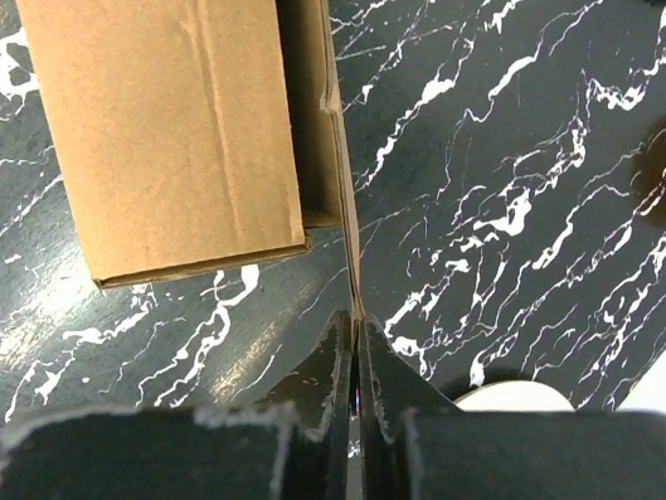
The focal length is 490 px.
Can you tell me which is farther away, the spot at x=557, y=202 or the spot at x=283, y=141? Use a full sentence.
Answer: Between the spot at x=557, y=202 and the spot at x=283, y=141, the more distant from the lens is the spot at x=557, y=202.
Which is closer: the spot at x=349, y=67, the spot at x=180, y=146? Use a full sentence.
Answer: Looking at the spot at x=349, y=67 and the spot at x=180, y=146, the camera sits closer to the spot at x=180, y=146.
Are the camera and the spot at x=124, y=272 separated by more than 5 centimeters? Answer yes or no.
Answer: Yes
